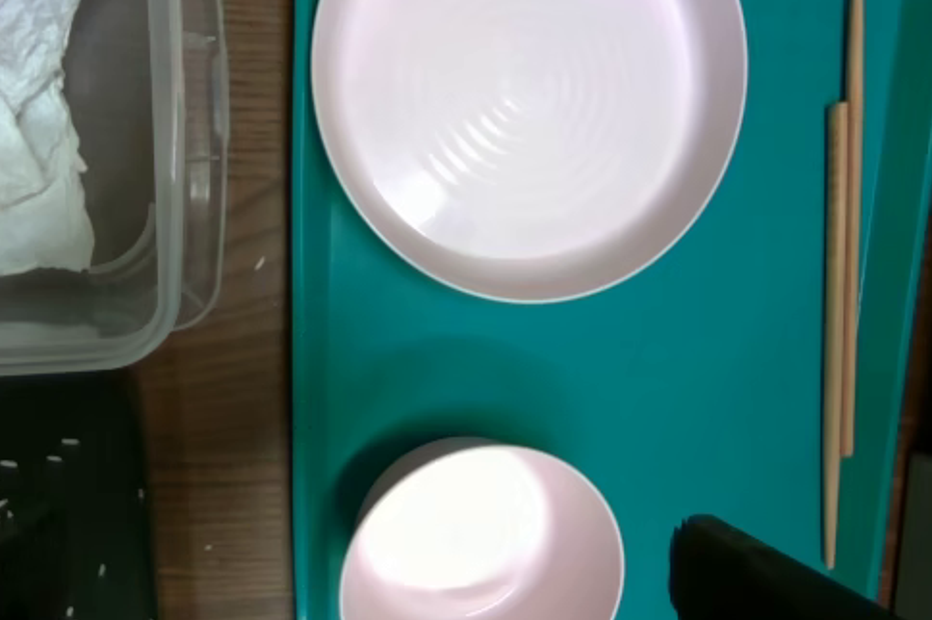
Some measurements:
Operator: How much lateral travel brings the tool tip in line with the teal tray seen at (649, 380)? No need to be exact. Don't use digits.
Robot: right: thirteen centimetres
